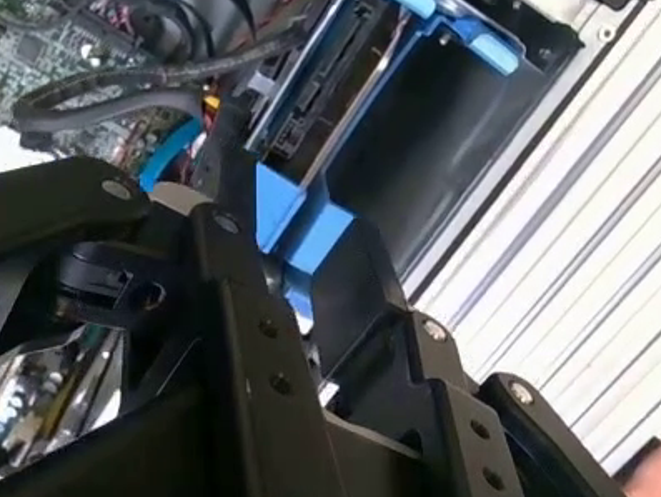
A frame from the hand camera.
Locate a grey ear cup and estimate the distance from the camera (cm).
not in frame
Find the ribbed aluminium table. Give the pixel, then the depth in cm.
(608, 229), 40.2cm
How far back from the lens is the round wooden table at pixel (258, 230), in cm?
can't see any round wooden table
